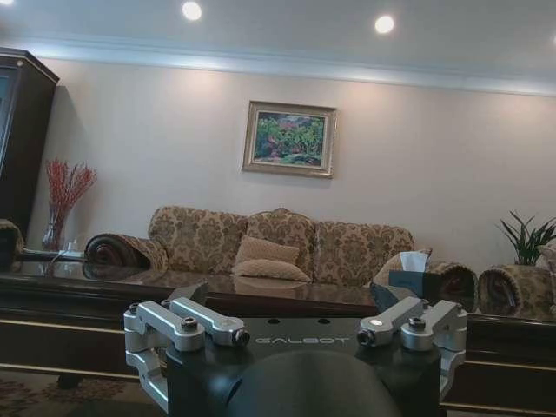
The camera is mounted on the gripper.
Question: Is the framed painting small enough across to fit a 32 centimeters opening? Return a boolean.
Answer: false

